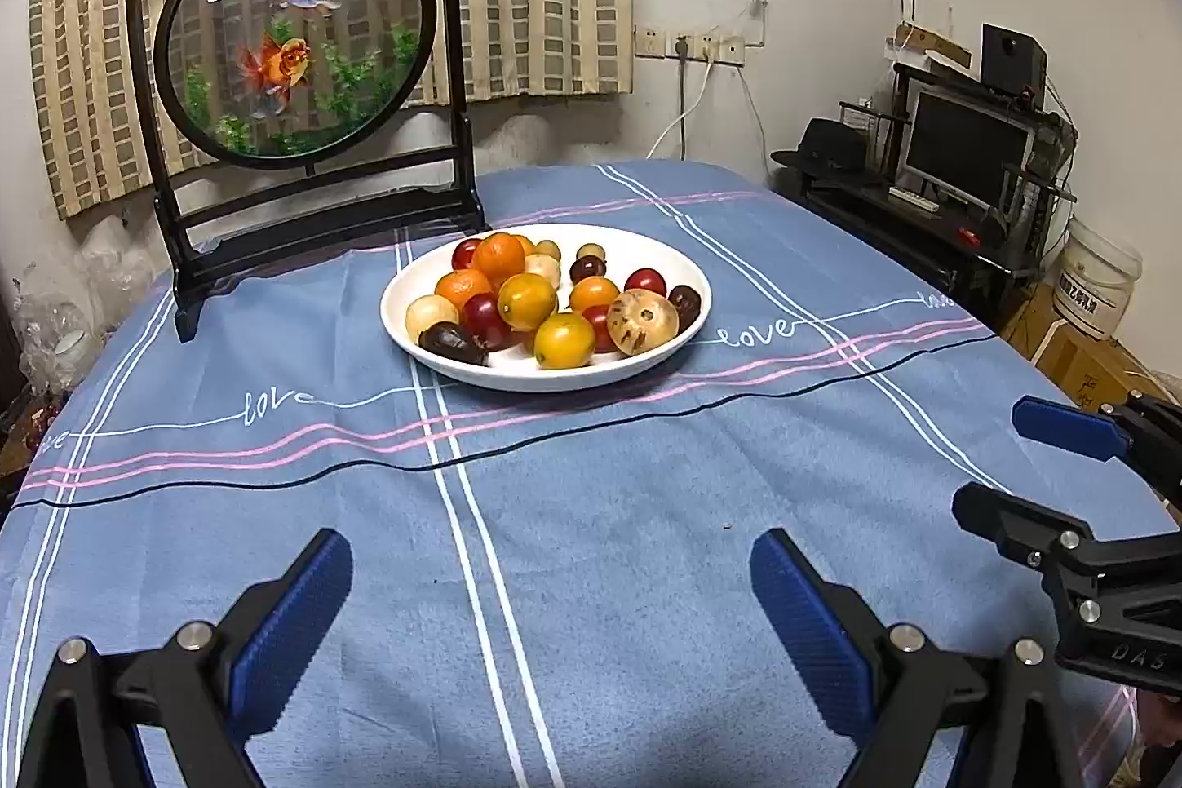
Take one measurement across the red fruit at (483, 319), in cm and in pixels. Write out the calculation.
Actual size ≈ 4.1 cm
Endpoints: (472, 297), (498, 349)
Size in the image = √((498 - 472)² + (349 - 297)²) = 58 px
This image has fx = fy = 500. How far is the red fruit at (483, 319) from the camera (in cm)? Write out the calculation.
Distance = focal length · actual size / size in the image = 500 · 4.1 / 58 = 35.3 cm
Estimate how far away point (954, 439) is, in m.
0.267
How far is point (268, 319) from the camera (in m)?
0.412
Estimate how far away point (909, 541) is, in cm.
21.2
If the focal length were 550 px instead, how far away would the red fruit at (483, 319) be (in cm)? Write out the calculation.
Distance = focal length · actual size / size in the image = 550 · 4.1 / 58 = 38.9 cm
